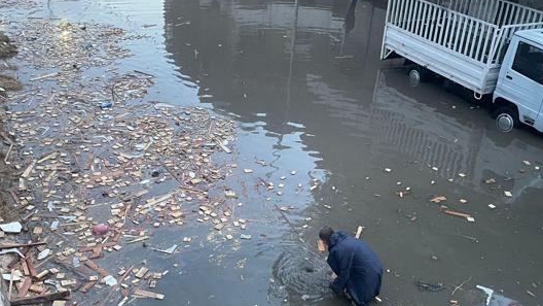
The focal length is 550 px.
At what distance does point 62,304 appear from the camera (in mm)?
6755

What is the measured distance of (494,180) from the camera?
9.90 meters

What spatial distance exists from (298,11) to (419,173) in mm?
12201

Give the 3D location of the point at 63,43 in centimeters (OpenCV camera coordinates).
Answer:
(-585, -306, 1589)

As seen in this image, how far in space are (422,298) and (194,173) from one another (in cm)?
448

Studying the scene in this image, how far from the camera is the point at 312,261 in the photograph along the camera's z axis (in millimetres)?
7683

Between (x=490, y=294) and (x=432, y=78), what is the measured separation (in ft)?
27.7

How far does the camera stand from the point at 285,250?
7.87 metres

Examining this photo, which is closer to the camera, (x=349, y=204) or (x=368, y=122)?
(x=349, y=204)

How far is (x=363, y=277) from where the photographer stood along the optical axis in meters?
6.57

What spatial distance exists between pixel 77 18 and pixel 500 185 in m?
14.4

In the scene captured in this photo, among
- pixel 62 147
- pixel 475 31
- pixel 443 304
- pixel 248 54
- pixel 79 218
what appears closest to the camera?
pixel 443 304

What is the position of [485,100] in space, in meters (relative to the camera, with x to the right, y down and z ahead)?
(5.22, -1.28, 13.20)

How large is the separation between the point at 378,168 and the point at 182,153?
3.68 m

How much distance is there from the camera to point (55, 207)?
861cm

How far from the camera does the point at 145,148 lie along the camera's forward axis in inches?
410

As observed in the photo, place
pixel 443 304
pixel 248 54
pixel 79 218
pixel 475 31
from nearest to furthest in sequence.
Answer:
pixel 443 304 → pixel 79 218 → pixel 475 31 → pixel 248 54

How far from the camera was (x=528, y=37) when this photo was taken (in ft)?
36.7

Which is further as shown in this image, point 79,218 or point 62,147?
point 62,147

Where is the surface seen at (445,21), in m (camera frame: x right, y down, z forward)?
(4.27, -3.22, 13.39)

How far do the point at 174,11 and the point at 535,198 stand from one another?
14.1 meters

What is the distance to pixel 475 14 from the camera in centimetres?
1623
